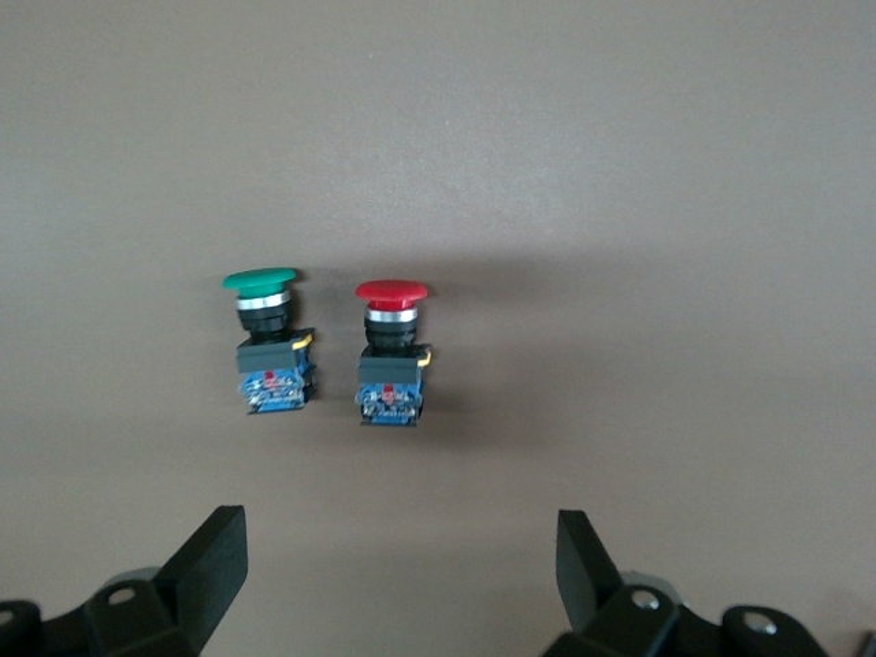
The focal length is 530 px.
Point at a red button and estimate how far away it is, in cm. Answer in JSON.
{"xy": [388, 294], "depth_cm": 27.6}
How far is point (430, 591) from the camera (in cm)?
34.6
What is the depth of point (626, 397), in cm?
31.5
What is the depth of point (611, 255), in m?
0.299
